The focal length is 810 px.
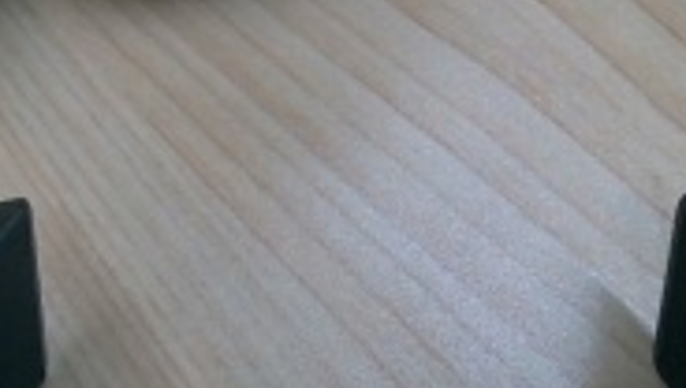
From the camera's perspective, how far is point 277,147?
4.65 inches

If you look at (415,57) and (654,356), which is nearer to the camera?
(654,356)

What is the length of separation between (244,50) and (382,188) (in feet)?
0.104

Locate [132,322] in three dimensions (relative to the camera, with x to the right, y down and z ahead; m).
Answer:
(-0.028, 0.017, 0.104)

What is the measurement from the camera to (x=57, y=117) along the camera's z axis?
11.8 centimetres

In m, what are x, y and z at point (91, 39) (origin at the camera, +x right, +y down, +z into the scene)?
(-0.040, -0.025, 0.125)

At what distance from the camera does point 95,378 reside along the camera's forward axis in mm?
100

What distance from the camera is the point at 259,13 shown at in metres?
0.130

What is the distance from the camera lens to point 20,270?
0.083 meters

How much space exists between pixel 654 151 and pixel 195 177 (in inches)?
2.65

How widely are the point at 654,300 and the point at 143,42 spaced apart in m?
0.083

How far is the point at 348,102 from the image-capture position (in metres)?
0.123

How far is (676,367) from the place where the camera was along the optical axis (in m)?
0.098

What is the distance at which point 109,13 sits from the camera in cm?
12.8

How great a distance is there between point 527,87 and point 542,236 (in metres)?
0.025

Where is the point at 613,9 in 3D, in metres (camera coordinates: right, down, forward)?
(0.044, -0.030, 0.136)

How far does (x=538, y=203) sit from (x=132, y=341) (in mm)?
59

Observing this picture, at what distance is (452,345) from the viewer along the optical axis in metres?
0.106
